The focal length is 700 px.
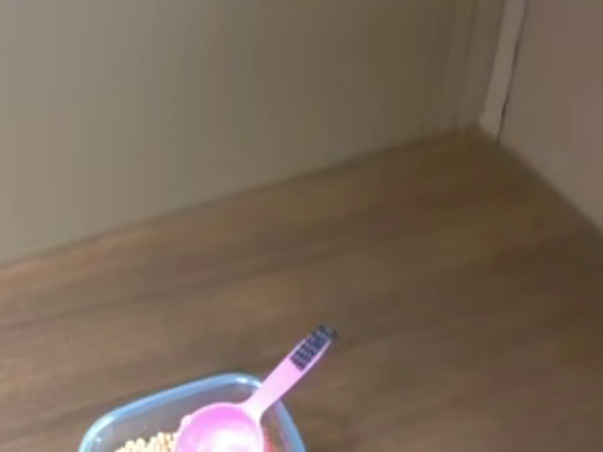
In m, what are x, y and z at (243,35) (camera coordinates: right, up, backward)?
(-0.060, 0.189, -0.705)

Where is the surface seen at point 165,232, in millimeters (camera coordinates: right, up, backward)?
(-154, -7, -779)

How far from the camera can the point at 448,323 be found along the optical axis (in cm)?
68.0

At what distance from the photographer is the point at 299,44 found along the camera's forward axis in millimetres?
739

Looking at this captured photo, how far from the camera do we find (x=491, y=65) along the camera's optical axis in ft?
2.85

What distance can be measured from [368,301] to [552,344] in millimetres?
166

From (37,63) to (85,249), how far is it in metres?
0.22

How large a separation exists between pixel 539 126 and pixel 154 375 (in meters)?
0.51

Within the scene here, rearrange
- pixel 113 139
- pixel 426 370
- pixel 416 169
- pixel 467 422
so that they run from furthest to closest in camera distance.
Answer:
pixel 416 169
pixel 113 139
pixel 426 370
pixel 467 422

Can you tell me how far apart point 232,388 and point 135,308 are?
197mm

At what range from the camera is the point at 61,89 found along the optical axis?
65.2cm

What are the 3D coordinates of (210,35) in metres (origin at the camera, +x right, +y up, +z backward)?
(-0.090, 0.186, -0.689)

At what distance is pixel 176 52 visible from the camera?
26.92 inches

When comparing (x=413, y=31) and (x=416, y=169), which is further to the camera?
(x=416, y=169)

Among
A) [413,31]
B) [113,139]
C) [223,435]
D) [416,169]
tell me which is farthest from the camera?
[416,169]

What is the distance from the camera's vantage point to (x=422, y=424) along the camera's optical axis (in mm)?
596

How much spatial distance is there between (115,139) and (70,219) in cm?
11.0

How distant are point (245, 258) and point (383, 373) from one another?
0.646 feet

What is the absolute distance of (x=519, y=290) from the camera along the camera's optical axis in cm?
70.8

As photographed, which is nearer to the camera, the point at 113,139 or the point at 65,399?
the point at 65,399

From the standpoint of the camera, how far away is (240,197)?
822mm

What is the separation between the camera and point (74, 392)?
2.026 feet

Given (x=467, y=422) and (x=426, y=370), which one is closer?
(x=467, y=422)
